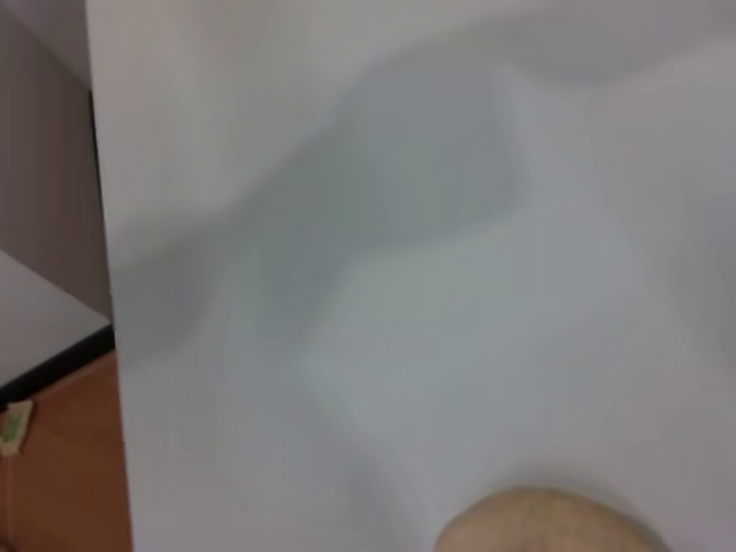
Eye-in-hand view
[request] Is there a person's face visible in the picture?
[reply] No, there isn't.
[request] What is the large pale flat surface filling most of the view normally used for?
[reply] It looks like a tabletop, which is normally used for putting things on.
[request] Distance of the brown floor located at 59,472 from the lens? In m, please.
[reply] 1.326m.
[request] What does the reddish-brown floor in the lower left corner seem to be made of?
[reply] Possibly tile or wood, but it's too blurry to be sure.
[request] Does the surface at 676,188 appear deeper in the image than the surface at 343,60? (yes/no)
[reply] No.
